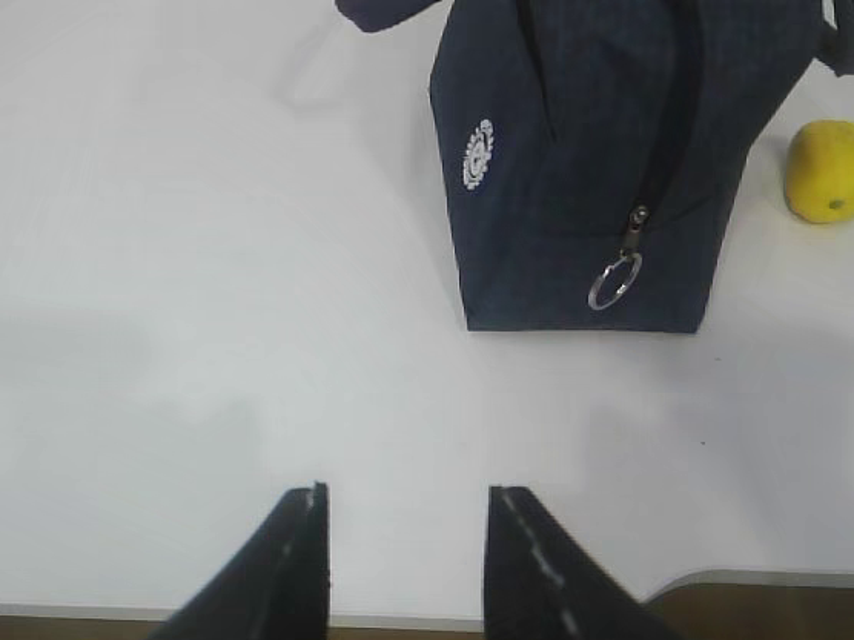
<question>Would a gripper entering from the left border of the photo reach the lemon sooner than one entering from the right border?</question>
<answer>no</answer>
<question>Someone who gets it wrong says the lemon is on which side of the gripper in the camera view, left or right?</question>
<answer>left</answer>
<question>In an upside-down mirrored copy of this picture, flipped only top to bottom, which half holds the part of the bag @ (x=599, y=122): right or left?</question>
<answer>right</answer>
